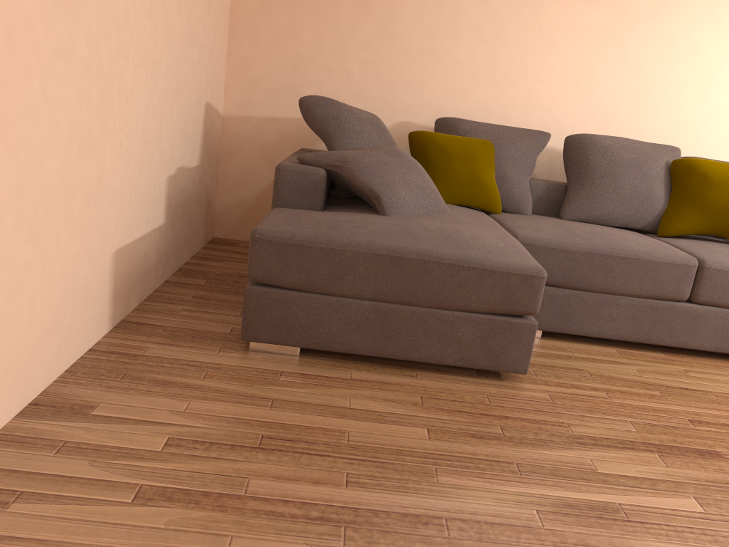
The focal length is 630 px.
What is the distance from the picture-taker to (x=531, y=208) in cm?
403

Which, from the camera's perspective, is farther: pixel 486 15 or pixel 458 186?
pixel 486 15

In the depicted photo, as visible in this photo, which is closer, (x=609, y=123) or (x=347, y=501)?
(x=347, y=501)

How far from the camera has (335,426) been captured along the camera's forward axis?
222 cm

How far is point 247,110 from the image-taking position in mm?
4498

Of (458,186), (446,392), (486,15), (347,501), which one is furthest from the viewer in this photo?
(486,15)

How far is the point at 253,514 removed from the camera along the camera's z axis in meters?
1.70

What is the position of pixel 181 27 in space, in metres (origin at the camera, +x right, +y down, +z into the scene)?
(-0.95, -1.27, 3.27)

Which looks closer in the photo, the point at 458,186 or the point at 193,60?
the point at 193,60

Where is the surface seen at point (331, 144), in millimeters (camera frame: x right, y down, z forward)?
(-191, -746, 3645)

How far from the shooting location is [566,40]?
4.39 metres

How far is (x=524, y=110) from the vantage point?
451 cm

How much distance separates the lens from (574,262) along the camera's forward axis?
3.29 metres

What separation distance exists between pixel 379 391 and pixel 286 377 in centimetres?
38

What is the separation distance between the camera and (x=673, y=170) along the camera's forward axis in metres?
3.99

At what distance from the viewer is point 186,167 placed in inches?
146

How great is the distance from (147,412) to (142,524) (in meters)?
0.59

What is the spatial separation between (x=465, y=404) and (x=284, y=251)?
966 mm

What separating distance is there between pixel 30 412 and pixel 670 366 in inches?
116

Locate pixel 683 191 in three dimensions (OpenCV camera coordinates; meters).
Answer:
(1.96, -0.51, 3.88)

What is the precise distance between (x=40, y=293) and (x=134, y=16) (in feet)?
4.10

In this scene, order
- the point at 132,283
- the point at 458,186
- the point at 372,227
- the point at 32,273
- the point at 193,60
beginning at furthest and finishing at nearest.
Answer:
the point at 458,186, the point at 193,60, the point at 132,283, the point at 372,227, the point at 32,273

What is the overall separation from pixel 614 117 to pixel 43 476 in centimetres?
421
